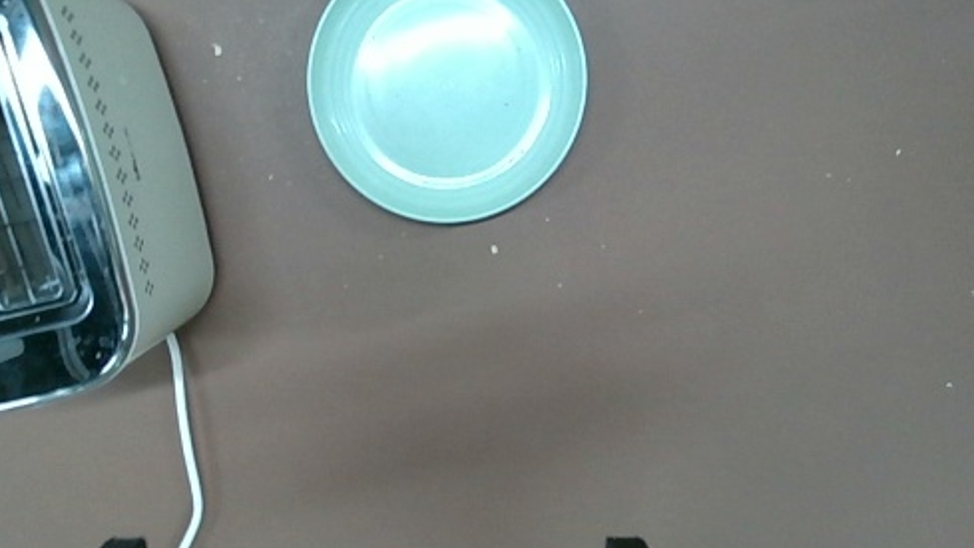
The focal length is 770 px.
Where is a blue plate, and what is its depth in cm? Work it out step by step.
Location: (447, 68)
Endpoints: (307, 80), (586, 80)
Apparent span = 586 - 307 = 279 px
Actual span: about 19.9 cm
Depth = focal length * actual span / apparent span = 770 * 19.9 / 279 = 54.9 cm
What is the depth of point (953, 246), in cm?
59.0
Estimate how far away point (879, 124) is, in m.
0.576
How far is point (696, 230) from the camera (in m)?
0.589
